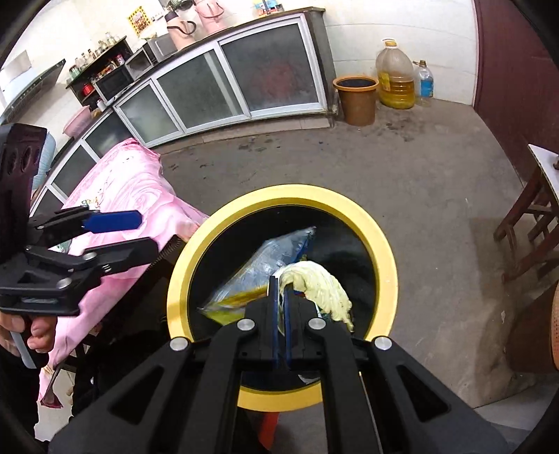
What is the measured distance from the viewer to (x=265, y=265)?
0.229m

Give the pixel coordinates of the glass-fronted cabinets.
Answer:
(224, 83)

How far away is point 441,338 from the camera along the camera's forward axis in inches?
17.98

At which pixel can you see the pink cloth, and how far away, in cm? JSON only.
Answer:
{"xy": [140, 189], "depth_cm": 32.8}

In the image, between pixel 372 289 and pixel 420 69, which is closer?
pixel 372 289

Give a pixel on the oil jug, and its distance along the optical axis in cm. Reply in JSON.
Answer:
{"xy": [394, 77], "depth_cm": 97.7}

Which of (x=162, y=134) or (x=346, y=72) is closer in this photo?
(x=346, y=72)

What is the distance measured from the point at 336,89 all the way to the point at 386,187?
2.171ft

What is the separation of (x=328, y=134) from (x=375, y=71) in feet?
2.452

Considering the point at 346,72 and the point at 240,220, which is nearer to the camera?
the point at 240,220

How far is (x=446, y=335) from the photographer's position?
1.491ft

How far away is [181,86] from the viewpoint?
3.595 ft

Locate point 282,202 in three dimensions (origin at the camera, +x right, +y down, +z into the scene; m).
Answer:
(0.004, -0.034, 0.290)

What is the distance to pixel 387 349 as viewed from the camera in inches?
2.48

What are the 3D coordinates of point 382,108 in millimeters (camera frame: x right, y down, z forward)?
(704, -817, 1184)

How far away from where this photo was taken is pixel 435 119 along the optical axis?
0.992 m

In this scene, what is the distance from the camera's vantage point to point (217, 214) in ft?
0.995

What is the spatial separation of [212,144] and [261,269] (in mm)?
1495

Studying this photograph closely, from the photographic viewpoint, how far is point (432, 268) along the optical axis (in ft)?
1.935

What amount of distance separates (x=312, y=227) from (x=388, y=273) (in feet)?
0.437
